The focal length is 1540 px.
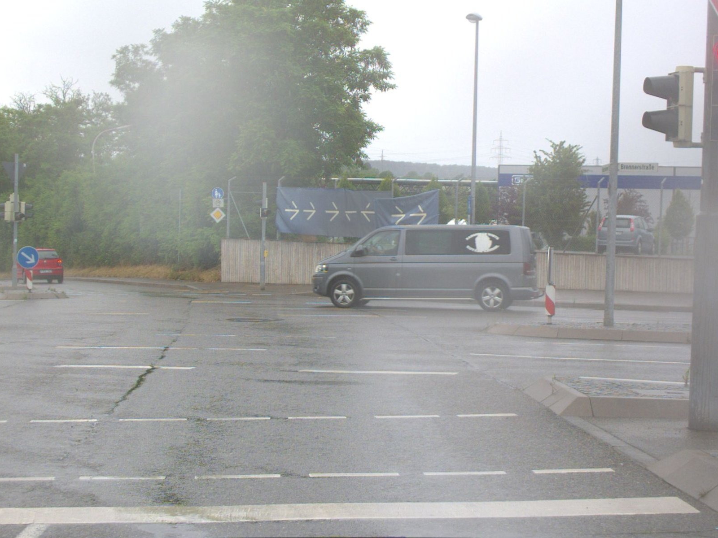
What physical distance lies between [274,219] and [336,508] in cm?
4626

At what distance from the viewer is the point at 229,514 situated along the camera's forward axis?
8.44 metres

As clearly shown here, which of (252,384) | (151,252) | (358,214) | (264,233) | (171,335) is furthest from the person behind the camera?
(151,252)

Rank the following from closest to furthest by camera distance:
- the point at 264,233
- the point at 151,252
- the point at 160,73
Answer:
the point at 264,233, the point at 160,73, the point at 151,252

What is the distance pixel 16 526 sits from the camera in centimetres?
798

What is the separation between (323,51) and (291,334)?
98.7ft

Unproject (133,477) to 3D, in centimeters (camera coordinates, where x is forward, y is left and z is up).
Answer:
(989, 145, -134)

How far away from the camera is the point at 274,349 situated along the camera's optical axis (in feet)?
70.0

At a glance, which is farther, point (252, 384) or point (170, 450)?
point (252, 384)

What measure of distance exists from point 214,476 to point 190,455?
3.45ft

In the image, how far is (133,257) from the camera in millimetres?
75621

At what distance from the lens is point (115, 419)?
12868 mm

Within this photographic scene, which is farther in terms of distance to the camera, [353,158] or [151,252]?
[151,252]

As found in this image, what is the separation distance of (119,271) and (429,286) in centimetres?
4258

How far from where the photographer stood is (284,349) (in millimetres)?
21404

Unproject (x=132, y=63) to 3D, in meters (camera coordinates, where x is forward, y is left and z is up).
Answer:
(63.75, 9.43, 8.50)

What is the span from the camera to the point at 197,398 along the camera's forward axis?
1462 centimetres

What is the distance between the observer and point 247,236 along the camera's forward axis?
54784mm

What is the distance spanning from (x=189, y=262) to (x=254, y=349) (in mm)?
41645

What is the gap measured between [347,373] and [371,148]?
3839cm

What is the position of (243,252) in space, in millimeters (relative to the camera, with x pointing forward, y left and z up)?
(52434, 3942, 564)

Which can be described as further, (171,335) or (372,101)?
(372,101)

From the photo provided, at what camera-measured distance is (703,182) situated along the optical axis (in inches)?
337
